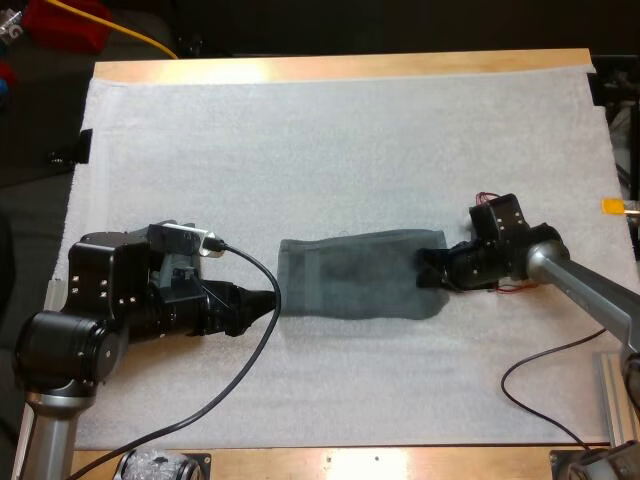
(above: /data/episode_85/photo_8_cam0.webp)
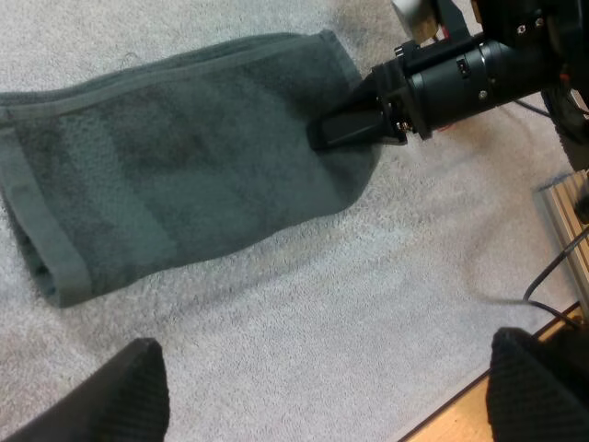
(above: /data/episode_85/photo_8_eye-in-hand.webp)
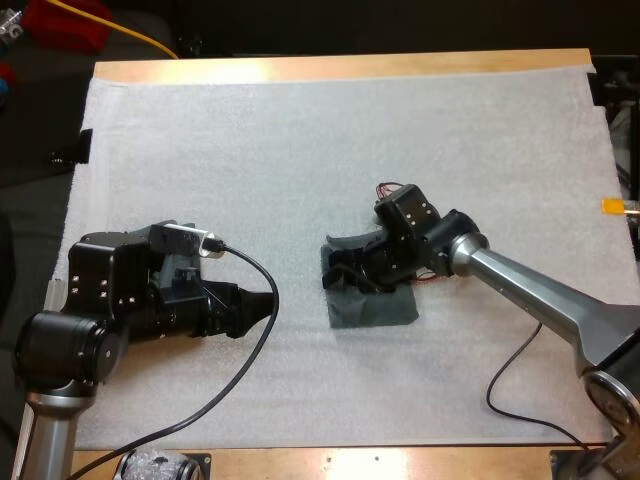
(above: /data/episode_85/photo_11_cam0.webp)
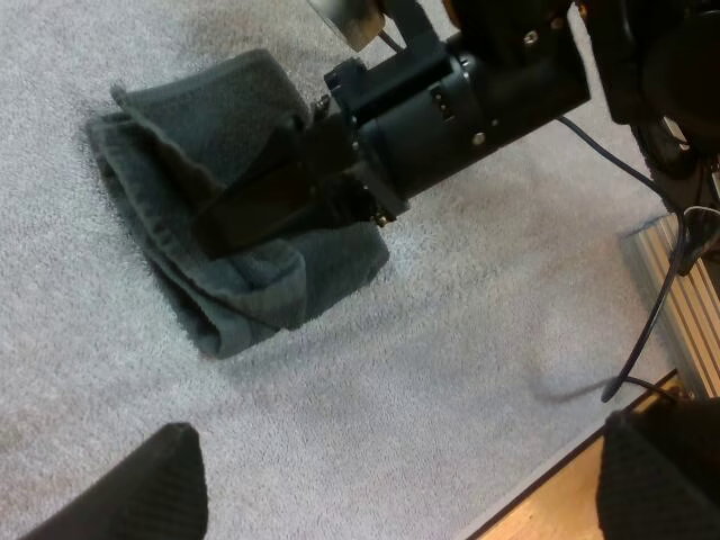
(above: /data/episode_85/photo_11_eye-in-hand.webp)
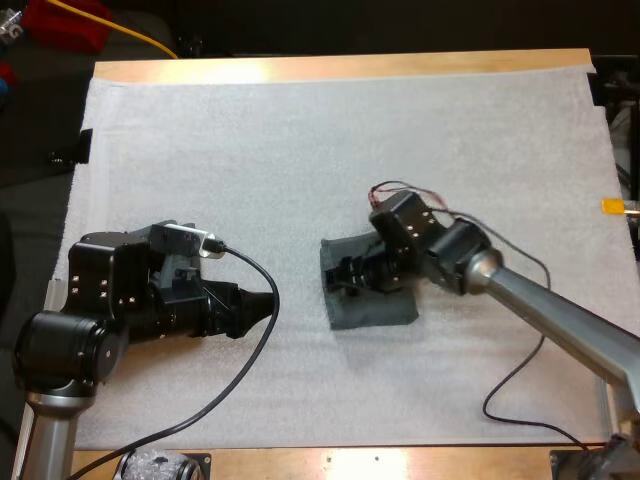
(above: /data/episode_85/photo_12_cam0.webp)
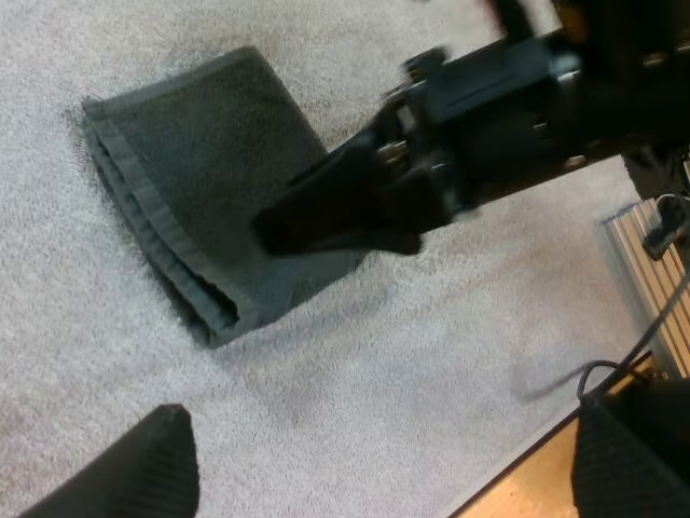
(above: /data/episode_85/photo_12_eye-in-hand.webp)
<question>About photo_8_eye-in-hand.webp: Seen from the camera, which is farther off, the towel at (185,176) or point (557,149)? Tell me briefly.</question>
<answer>Of the towel at (185,176) and point (557,149), the one sitting further away is point (557,149).</answer>
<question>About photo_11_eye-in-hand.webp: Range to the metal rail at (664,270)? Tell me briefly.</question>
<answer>The metal rail at (664,270) is at a depth of 605 millimeters.</answer>
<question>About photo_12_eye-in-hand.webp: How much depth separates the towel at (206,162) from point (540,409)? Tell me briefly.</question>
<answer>From the viewpoint, point (540,409) is farther than the towel at (206,162) by approximately 113 millimeters.</answer>
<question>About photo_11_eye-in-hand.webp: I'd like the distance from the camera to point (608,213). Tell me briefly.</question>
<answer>The range from the camera to point (608,213) is 610 millimeters.</answer>
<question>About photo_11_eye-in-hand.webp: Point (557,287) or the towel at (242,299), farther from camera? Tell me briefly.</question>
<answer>Looking at point (557,287) and the towel at (242,299), the one further back is point (557,287).</answer>
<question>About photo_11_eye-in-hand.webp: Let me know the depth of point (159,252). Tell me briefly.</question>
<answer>Point (159,252) lies at roughly 370 millimeters from the camera.</answer>
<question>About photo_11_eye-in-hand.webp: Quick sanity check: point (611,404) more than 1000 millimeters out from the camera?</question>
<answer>No.</answer>
